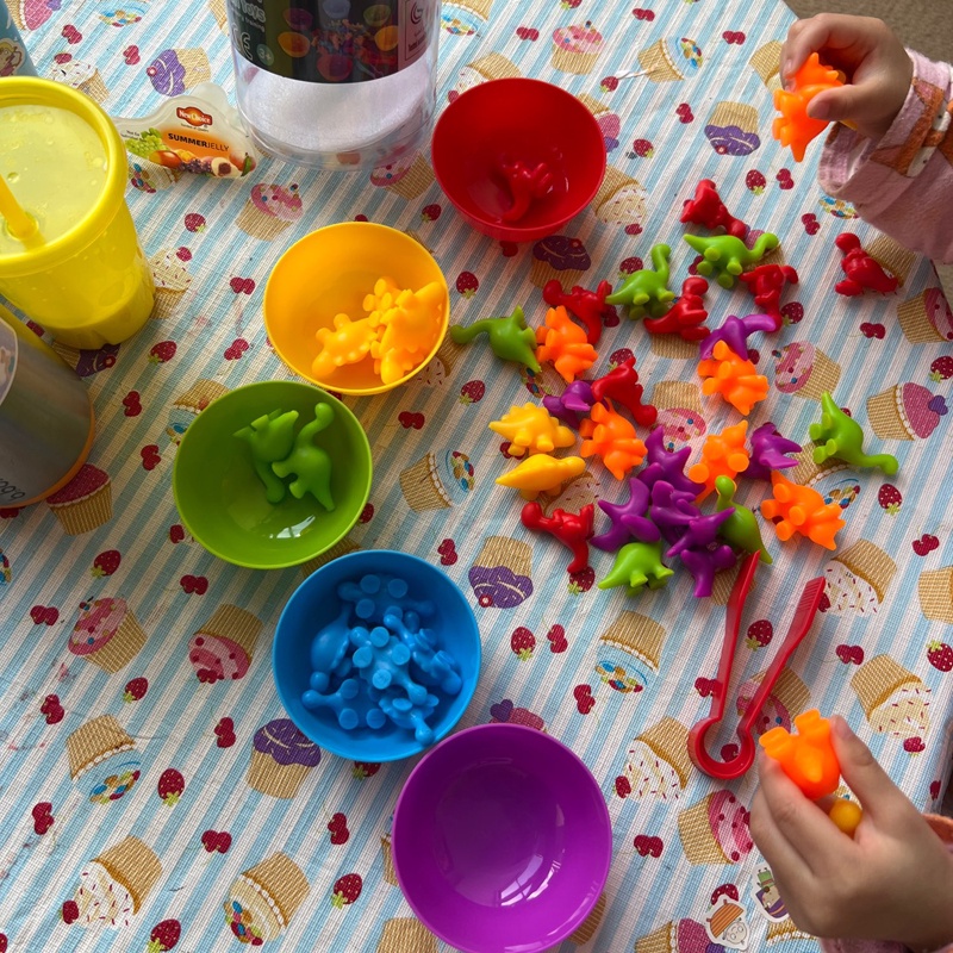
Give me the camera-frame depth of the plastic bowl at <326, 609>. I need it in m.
0.716 metres.
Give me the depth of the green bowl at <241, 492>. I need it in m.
0.734 metres.
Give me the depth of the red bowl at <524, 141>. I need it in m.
0.799 metres.
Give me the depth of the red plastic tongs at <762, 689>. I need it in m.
0.713 metres.
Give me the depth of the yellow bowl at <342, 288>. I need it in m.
0.765 metres.
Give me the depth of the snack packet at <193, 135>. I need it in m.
0.766 metres.
